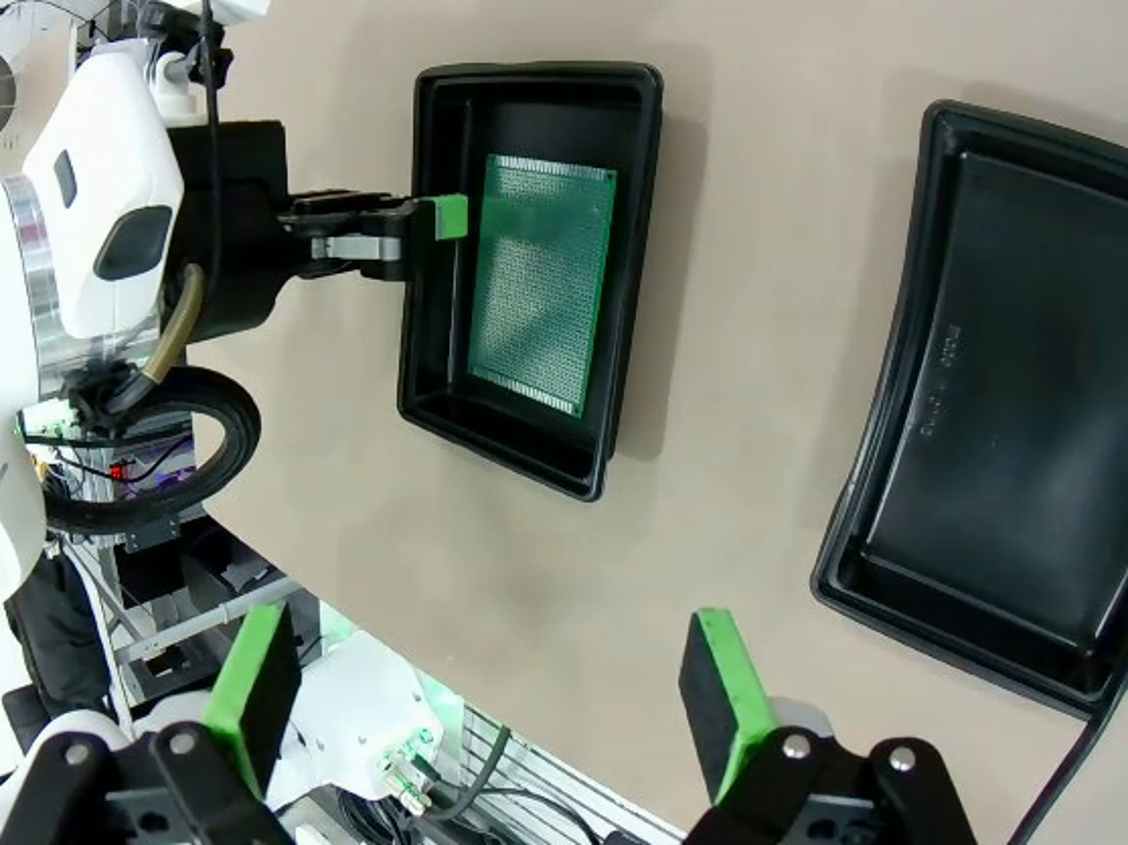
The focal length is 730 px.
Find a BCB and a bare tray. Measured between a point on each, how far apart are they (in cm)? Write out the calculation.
BCB: at (541, 282), depth ≈ 35.3 cm
Bare tray: at (997, 406), depth ≈ 21.9 cm
Gap across the image ≈ 17.2 cm
Depth gap = 35.3 - 21.9 = 13.4 cm
Straight-line distance = √(gap across the image² + depth gap²) = √(17.2² + 13.4²) = 21.8 cm
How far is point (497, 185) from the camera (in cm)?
35.5
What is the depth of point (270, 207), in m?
0.268
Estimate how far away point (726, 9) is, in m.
0.253
